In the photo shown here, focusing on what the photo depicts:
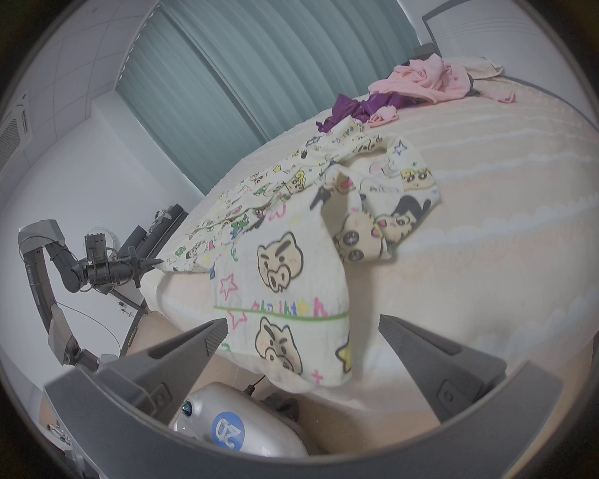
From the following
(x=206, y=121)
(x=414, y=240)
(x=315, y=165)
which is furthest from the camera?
(x=206, y=121)

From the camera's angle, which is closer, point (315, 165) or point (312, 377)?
point (312, 377)

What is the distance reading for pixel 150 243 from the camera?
169.6cm

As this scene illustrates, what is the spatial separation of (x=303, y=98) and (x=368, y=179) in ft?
5.18

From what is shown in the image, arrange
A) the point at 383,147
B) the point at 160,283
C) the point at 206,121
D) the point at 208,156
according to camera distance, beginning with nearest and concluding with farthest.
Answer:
1. the point at 383,147
2. the point at 160,283
3. the point at 206,121
4. the point at 208,156

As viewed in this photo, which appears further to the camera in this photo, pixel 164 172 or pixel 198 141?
pixel 164 172

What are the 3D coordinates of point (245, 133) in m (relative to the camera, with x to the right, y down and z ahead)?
(-0.581, -1.166, 1.521)

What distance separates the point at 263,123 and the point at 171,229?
6.193 feet

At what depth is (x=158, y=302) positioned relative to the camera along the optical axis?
312mm

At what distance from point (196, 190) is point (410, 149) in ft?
9.68

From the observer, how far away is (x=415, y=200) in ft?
0.38

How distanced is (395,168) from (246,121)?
1833 millimetres

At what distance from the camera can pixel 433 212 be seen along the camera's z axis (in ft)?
0.35

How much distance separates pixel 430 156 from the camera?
0.493 feet

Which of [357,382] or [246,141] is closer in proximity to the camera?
[357,382]

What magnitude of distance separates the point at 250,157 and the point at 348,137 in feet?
3.26

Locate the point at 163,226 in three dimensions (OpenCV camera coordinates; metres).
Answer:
(-1.908, -0.192, 1.871)

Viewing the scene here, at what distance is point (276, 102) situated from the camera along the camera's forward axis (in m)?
1.24

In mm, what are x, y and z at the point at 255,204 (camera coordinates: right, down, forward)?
(-83, -68, 298)

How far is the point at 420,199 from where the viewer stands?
114mm

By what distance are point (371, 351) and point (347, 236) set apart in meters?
0.08

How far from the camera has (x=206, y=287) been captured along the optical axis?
213mm

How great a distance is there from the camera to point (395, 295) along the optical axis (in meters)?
0.09
